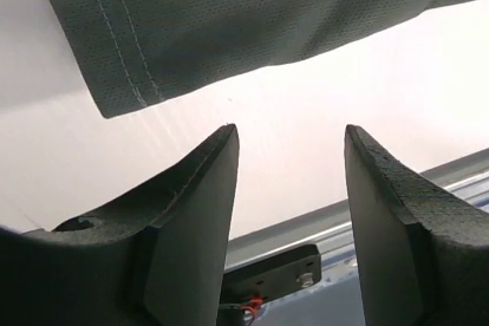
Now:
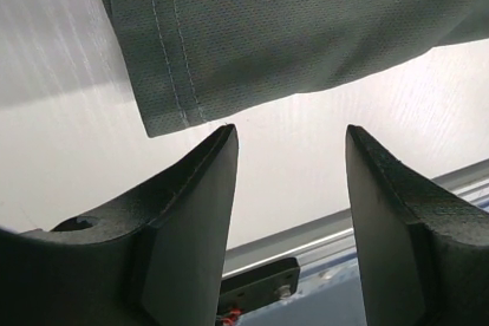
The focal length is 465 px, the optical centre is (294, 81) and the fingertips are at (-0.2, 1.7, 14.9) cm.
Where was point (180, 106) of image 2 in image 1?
[132, 83]
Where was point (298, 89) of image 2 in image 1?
[267, 61]
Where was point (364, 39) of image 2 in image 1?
[339, 2]
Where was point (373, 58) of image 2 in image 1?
[352, 23]
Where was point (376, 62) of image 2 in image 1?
[355, 27]
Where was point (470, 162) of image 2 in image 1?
out of view
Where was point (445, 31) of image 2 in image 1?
out of view
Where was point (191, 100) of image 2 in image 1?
[144, 77]
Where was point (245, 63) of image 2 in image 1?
[202, 34]
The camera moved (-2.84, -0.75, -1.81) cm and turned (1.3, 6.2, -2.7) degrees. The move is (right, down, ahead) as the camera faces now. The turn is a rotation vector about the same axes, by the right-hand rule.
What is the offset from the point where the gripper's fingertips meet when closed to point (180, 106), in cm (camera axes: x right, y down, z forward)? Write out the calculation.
In image 1: (132, 83)
Lens distortion: small
Corrected for the turn = (132, 83) rotated by (-1.3, -6.2, 2.7) degrees = (73, 85)
Shift in x = 73 − 180 = -107 px
Pixels from centre = 73 − 294 = -221 px
Depth = (focal length × move right − pixels from centre × move ahead) / shift = (465 × (-2.84) − (-221) × (-1.81)) / (-107) = (-1320.6 − 400.01) / (-107) = -1720.61 / (-107) = 16.1 cm
Right of the camera = (x − centre x) × depth / focal length = (180 − 294) × 16.1 / 465 = -3.9 cm
Down from the camera = (y − centre y) × depth / focal length = (106 − 81) × 16.1 / 465 = 0.9 cm
Offset = (right, down, depth) − fingertips = (-3.9, 0.9, 16.1) − (-0.2, 1.7, 14.9) = (-3.7, -0.8, 1.2) cm
Between the fingers? maybe
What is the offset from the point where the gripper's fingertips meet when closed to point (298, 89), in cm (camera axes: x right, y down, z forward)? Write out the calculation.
In image 1: (267, 61)
Lens distortion: small
Corrected for the turn = (267, 61) rotated by (-1.3, -6.2, 2.7) degrees = (217, 69)
Shift in x = 217 − 298 = -81 px
Pixels from centre = 217 − 294 = -77 px
Depth = (focal length × move right − pixels from centre × move ahead) / shift = (465 × (-2.84) − (-77) × (-1.81)) / (-81) = (-1320.6 − 139.37) / (-81) = -1459.97 / (-81) = 18.0 cm
Right of the camera = (x − centre x) × depth / focal length = (298 − 294) × 18.0 / 465 = 0.2 cm
Down from the camera = (y − centre y) × depth / focal length = (89 − 81) × 18.0 / 465 = 0.3 cm
Offset = (right, down, depth) − fingertips = (0.2, 0.3, 18.0) − (-0.2, 1.7, 14.9) = (0.4, -1.4, 3.1) cm
Between the fingers? no
